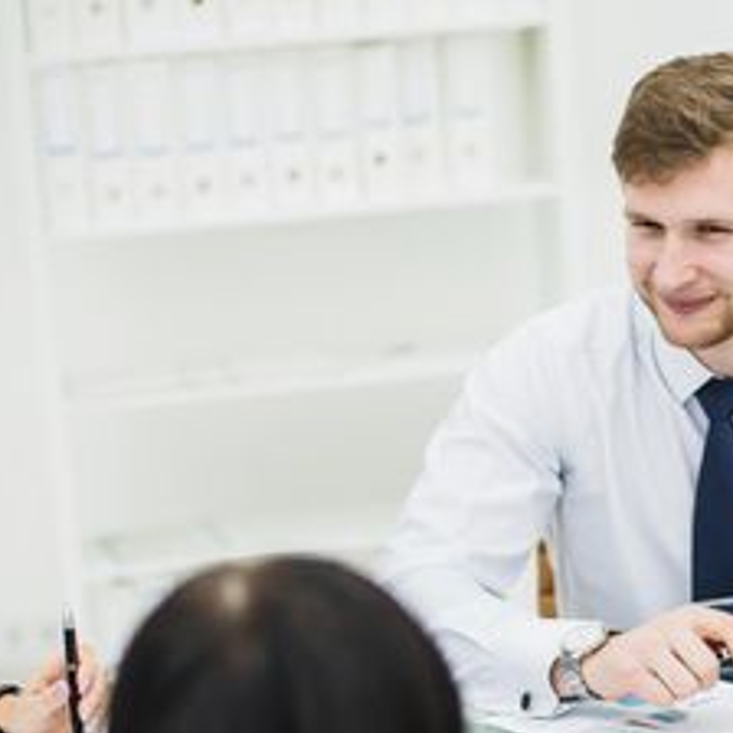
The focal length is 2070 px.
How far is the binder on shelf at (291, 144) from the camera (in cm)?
373.3
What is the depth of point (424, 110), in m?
3.762
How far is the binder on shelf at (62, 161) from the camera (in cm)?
370.1
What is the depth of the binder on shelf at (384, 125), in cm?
374.2
